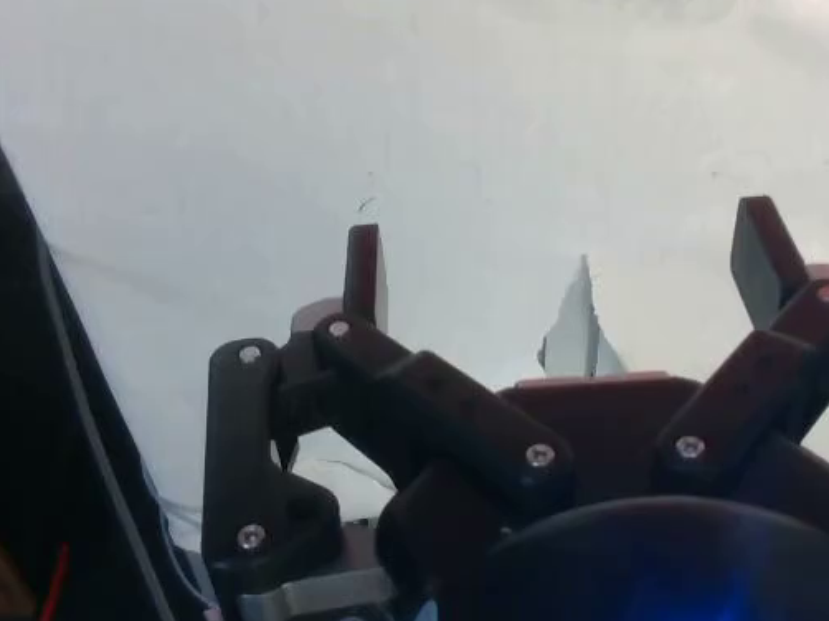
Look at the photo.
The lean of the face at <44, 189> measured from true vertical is 90 deg.
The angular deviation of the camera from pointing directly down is 43 deg.
